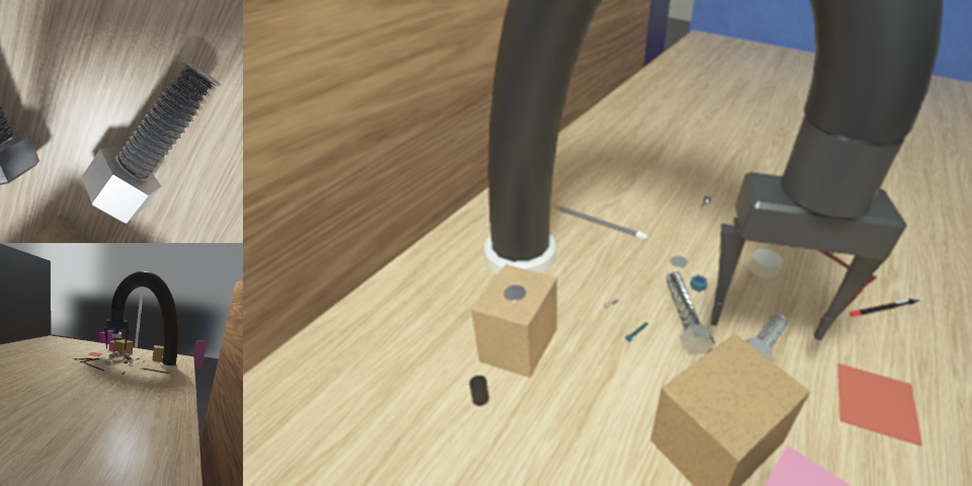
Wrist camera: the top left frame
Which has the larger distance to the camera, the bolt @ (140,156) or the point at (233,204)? point at (233,204)
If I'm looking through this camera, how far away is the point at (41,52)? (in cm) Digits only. 12.5
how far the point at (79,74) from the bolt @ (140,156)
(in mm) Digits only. 51
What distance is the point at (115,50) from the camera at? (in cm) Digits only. 12.2
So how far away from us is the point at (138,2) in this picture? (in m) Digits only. 0.115
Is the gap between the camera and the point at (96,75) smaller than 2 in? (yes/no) no
